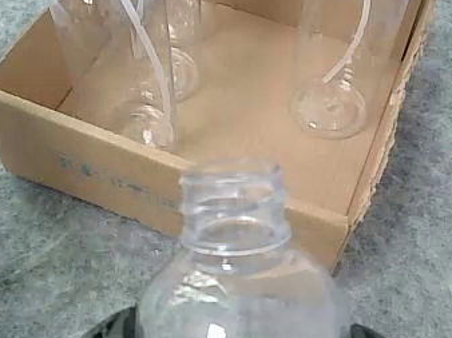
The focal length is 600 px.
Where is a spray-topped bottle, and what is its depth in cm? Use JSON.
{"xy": [110, 20], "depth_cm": 22.4}
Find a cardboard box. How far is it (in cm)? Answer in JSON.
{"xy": [44, 140], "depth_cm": 23.6}
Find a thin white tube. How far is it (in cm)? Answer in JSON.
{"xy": [345, 60], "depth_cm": 26.6}
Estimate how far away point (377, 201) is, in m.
0.278
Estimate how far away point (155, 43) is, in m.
0.246
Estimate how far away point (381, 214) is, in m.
0.274
